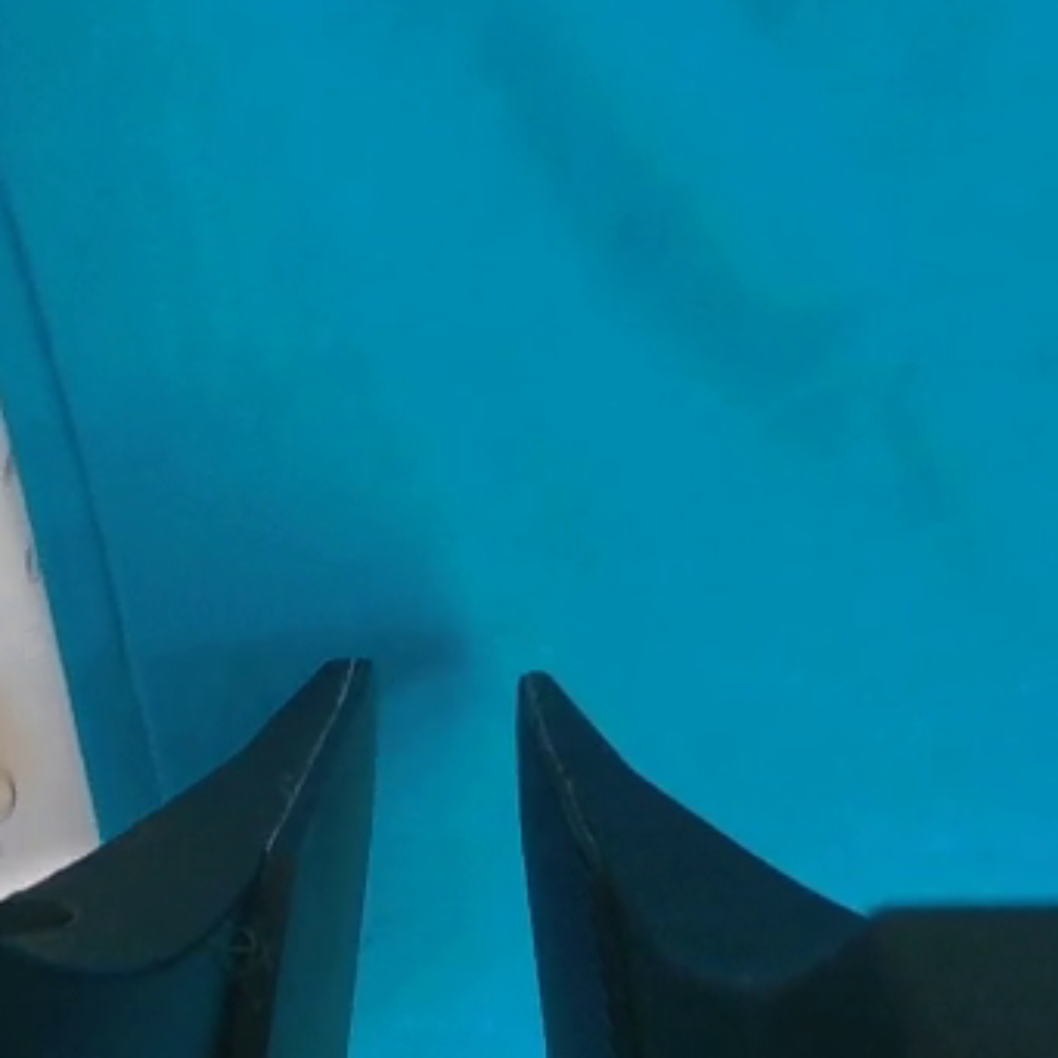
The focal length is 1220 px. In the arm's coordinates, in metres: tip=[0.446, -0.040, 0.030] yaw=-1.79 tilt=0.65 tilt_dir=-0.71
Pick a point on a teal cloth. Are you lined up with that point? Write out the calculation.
Teal cloth: at (820, 271)
Where the gripper would land, going straight down: (396, 643)
Error right in the image: about 0.061 m
Error up in the image: about 0.048 m
Image right, in the arm's axes = (cos(yaw), sin(yaw)) = (cos(-1.79), sin(-1.79)) = (-0.217, -0.976)
Image up, in the arm's axes = (-sin(yaw), cos(yaw)) = (0.976, -0.217)
Move = error right * image right + error up * image up = 0.061 * (-0.217, -0.976) + 0.048 * (0.976, -0.217) = (0.034, -0.070) m
Target = tip + move = (0.446, -0.040) + (0.034, -0.070) = (0.480, -0.110) m
Distance to move = sqrt(0.034^2 + (-0.070)^2) = 0.078 m
Lined up (within 0.02 m)? 0.078 >= 0.02, so no
